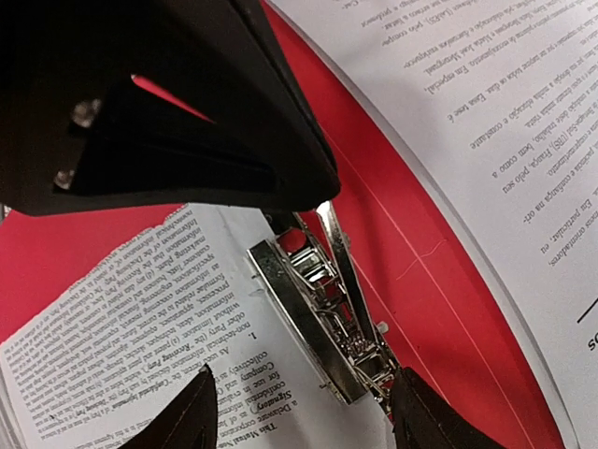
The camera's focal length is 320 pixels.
<question>To push the red folder at (x=449, y=332) off the farther of the photo's left and right edges, which side of it do I poke, left or right?</question>
<answer>right</answer>
<question>If the red folder at (x=449, y=332) were pushed straight toward the metal clip at (x=314, y=289), which way would it move from the camera's view, left or right?</question>
<answer>left</answer>
